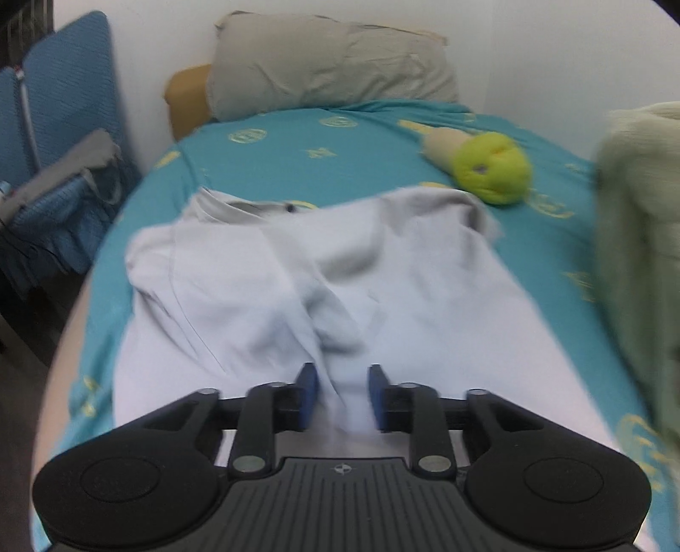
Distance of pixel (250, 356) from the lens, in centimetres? Approx. 17 centimetres.
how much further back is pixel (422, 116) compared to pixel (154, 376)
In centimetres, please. Approx. 49 centimetres.
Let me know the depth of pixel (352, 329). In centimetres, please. Approx. 19 centimetres.
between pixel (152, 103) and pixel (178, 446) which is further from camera Pixel (152, 103).
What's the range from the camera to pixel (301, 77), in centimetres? Approx. 63 centimetres.
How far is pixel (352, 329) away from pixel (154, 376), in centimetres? Approx. 13 centimetres.
